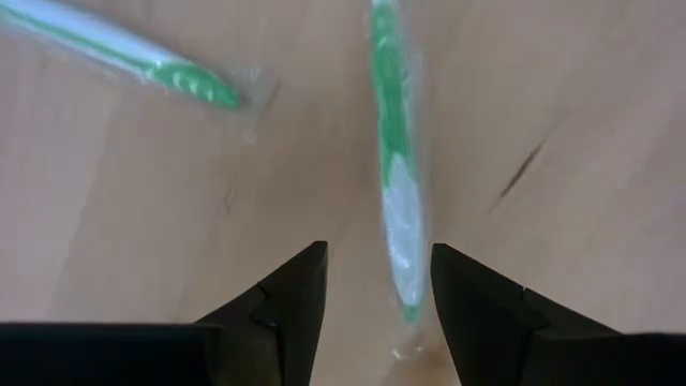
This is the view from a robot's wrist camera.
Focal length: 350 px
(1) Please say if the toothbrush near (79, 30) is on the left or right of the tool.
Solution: left
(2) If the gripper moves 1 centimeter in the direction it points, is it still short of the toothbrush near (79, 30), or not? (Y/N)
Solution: Y
